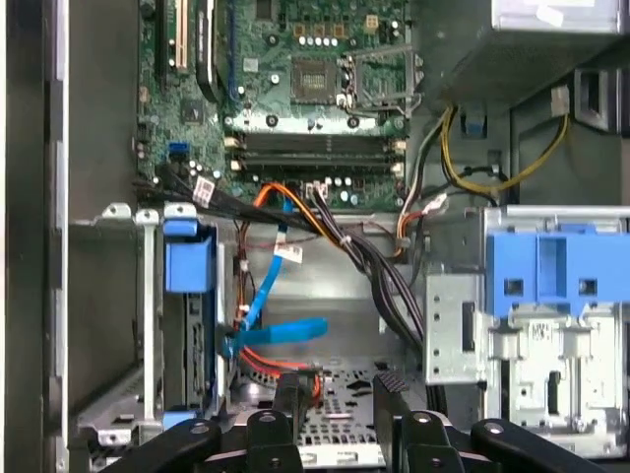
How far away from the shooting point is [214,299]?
229 millimetres

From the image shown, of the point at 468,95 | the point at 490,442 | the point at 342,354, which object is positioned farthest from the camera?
the point at 342,354

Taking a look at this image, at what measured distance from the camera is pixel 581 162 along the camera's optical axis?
27.4cm

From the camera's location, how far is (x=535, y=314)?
0.222 metres

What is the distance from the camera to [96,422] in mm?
216

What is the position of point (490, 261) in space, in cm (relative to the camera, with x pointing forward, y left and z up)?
(21.6, -9.8, -1.1)

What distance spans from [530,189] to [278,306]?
0.249m

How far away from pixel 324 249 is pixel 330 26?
209 millimetres

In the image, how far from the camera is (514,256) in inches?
8.34

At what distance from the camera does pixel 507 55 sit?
0.257 m

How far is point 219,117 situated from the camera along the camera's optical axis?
0.354m

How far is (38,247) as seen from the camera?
19.3 centimetres

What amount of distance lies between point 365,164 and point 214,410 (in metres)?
0.234

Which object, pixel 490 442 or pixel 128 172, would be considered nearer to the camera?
pixel 490 442

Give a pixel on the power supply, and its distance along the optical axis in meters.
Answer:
[463, 48], 0.262 meters

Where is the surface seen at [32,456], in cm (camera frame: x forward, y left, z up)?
(19.2, 14.0, -10.7)

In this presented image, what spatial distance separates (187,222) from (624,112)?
0.848 feet

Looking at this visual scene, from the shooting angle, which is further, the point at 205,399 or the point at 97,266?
the point at 97,266
